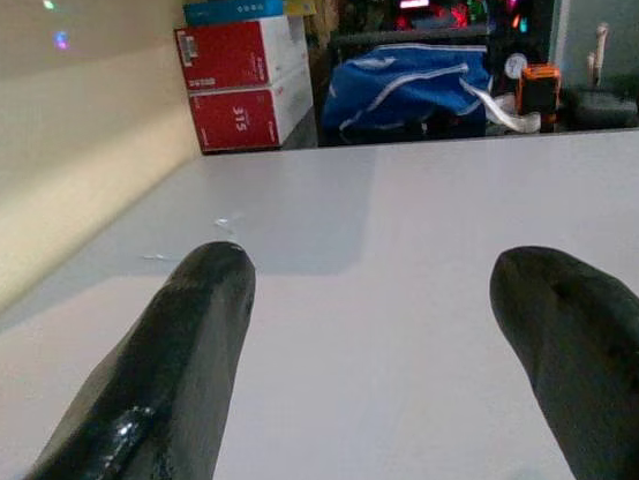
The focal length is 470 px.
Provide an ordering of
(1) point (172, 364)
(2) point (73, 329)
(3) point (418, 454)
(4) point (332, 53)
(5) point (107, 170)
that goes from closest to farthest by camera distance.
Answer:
(1) point (172, 364) < (3) point (418, 454) < (2) point (73, 329) < (5) point (107, 170) < (4) point (332, 53)

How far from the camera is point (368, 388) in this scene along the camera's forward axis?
0.284 metres

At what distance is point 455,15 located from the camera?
3.777 feet

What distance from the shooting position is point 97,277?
456 millimetres

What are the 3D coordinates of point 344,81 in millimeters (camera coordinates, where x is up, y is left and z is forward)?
(276, -43, 799)

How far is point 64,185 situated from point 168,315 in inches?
20.40

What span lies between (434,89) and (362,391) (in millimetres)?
597

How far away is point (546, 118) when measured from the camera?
2.482 ft

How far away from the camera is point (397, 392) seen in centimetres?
27.8

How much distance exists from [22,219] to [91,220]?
0.097 metres

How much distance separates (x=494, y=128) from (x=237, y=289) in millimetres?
764

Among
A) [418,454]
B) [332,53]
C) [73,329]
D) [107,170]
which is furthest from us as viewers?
[332,53]

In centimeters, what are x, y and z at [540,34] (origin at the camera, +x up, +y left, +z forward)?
(48.5, -52.0, 105.7)

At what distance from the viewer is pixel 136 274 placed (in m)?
0.452

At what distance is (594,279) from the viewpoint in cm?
7.6

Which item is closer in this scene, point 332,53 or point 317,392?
point 317,392

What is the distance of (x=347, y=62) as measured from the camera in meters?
0.807

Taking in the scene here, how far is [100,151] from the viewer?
22.61 inches

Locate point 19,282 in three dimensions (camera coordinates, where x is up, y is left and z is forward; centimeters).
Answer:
(-4.0, 28.7, 45.3)

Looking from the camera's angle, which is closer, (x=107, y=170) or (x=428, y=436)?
(x=428, y=436)

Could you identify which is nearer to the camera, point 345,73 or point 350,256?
point 350,256

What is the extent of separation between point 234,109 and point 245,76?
0.185 feet

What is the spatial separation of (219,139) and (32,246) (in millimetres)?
396
